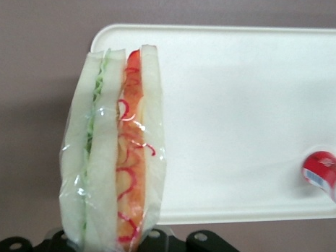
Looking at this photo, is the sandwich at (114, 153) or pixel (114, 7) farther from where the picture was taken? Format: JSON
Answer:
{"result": "pixel (114, 7)"}
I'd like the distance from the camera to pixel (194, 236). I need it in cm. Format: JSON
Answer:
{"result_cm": 11.6}
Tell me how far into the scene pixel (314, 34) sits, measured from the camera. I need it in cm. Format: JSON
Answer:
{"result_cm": 37.0}
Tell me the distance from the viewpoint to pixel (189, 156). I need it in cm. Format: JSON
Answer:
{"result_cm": 38.7}
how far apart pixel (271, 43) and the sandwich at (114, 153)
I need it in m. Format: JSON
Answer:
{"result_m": 0.314}
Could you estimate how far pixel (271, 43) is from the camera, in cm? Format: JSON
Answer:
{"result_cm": 36.4}
